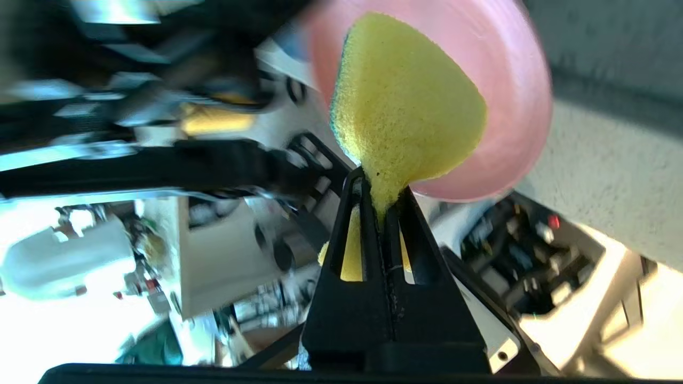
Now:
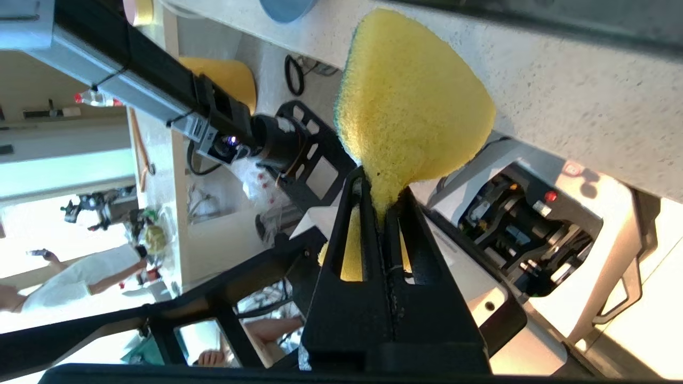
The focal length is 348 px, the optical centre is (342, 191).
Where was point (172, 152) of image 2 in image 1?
hidden
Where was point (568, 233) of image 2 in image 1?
[569, 257]
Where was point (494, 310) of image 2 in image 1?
[508, 360]
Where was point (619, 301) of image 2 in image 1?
[619, 326]
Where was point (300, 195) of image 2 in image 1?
[312, 230]
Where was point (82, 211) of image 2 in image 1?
[76, 210]
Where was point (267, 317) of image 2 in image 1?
[265, 324]
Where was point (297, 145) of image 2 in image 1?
[308, 178]
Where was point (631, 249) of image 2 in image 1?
[632, 274]
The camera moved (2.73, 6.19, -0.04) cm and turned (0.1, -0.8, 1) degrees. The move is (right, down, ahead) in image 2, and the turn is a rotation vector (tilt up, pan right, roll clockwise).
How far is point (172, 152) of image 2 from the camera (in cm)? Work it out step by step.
Match in image 1: hidden, so can't triangulate
Depth ≈ 123.2 cm
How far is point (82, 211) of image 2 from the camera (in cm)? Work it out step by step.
Match in image 1: (76, 210)
Lens distortion: small
Without the rotation = (76, 210) rotated by (-0.1, 0.8, -1) degrees = (84, 215)
Shift in y = 215 − 211 = 4 px, too small to triangulate
Depth ≈ 392.4 cm
